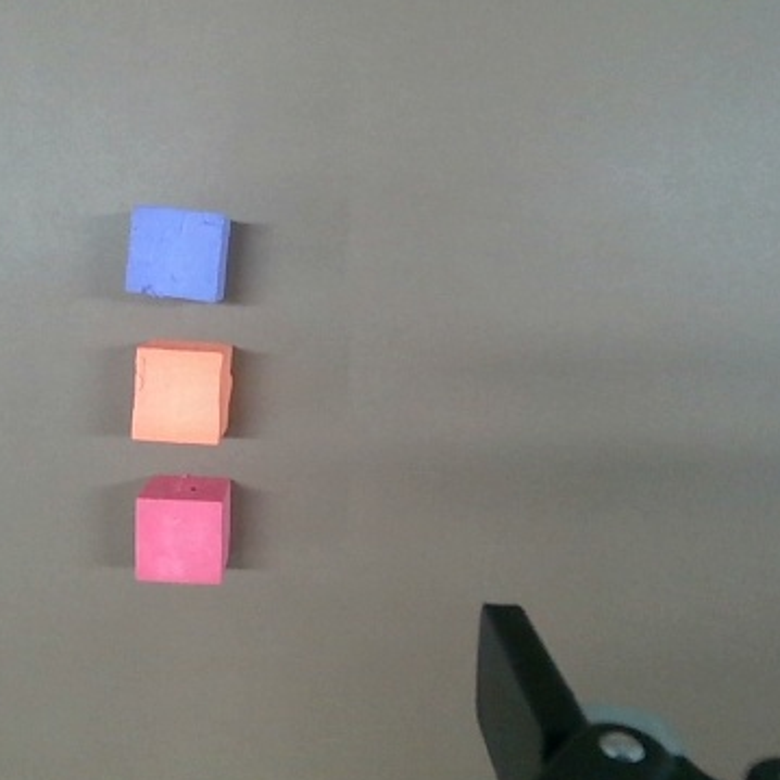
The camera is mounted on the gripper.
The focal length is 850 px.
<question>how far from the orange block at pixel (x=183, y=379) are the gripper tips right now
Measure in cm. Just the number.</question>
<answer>40.7</answer>
